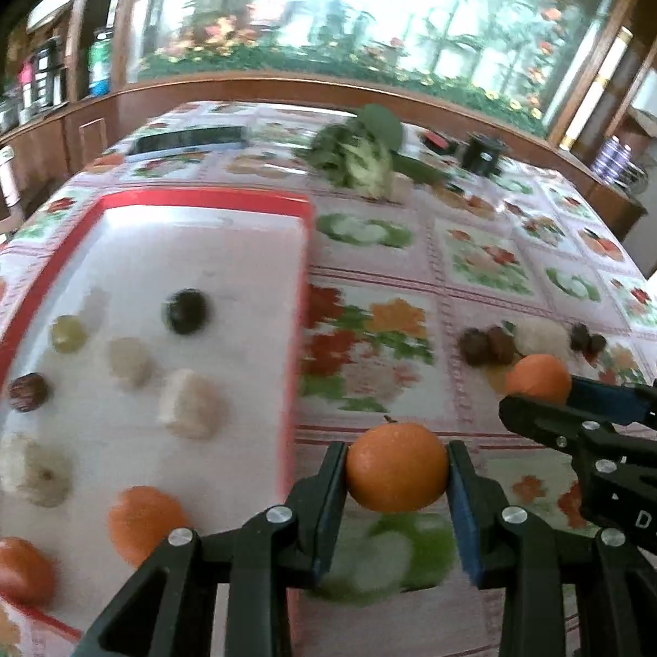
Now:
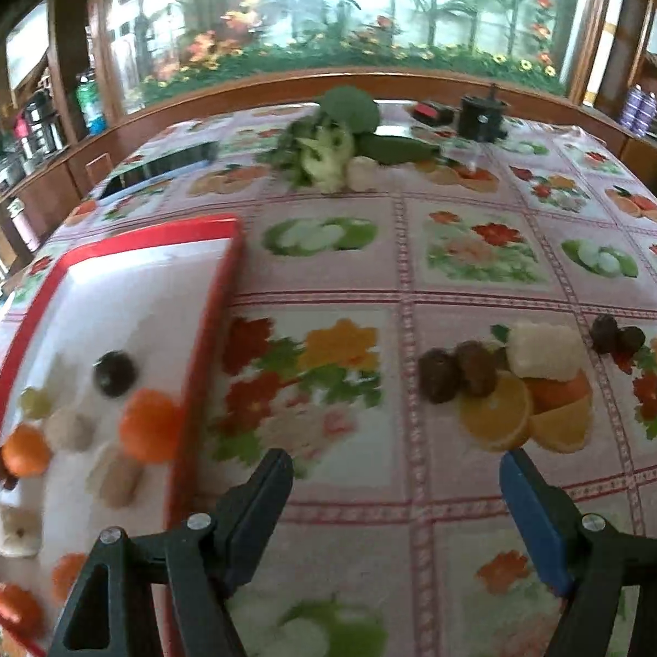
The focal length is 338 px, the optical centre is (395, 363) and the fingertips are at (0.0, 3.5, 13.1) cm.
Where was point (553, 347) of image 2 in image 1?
[550, 339]
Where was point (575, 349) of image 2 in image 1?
[563, 343]
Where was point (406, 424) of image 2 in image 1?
[452, 379]
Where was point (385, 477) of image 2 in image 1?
[443, 415]
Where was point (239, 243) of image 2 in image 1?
[309, 222]
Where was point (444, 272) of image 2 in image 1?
[465, 276]
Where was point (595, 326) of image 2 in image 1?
[573, 331]
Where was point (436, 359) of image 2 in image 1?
[475, 335]
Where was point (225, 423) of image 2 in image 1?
[310, 366]
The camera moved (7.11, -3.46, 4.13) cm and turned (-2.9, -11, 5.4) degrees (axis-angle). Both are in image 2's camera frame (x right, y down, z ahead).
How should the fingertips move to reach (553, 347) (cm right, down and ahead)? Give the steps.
In image 1: (550, 339)
Lens distortion: too large to triangulate
Estimated depth ≈ 15.8 cm
Right of the camera ≈ 8.0 cm
Down from the camera ≈ -0.8 cm
From the fingertips = (right, down, depth) − fingertips = (8.0, -0.8, 15.8) − (0.0, 3.5, 13.1) = (8.0, -4.3, 2.7) cm
If I closed now, would that point be between the fingertips? no
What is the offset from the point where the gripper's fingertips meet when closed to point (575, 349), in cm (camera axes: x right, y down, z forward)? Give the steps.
In image 1: (563, 343)
Lens distortion: too large to triangulate
Estimated depth ≈ 15.9 cm
Right of the camera ≈ 9.4 cm
Down from the camera ≈ -0.7 cm
From the fingertips = (right, down, depth) − fingertips = (9.4, -0.7, 15.9) − (0.0, 3.5, 13.1) = (9.4, -4.2, 2.8) cm
If I closed now, would that point be between the fingertips? no
